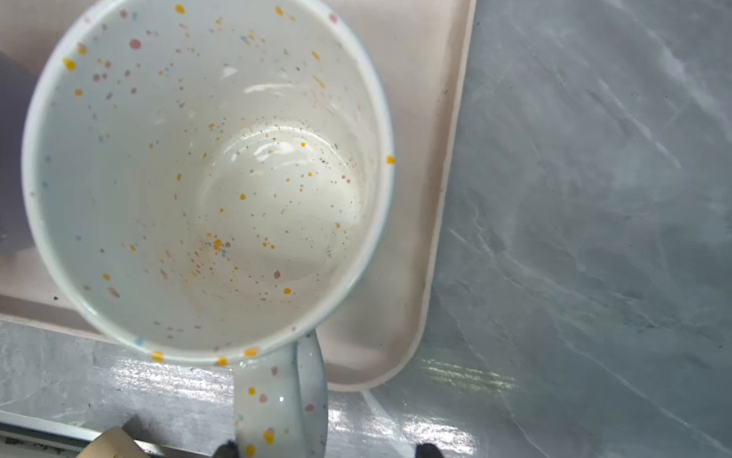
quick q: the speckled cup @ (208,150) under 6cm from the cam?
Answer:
No.
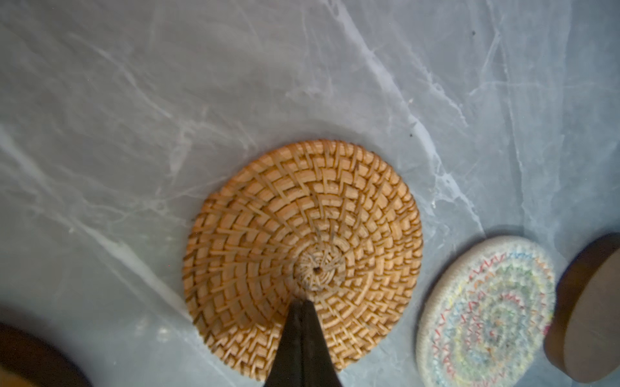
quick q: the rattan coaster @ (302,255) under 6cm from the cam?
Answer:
No.
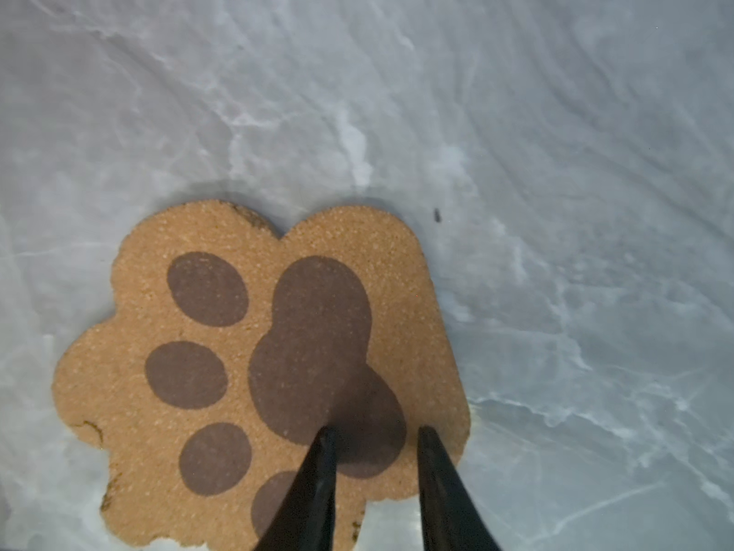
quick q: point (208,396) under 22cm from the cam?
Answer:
Yes.
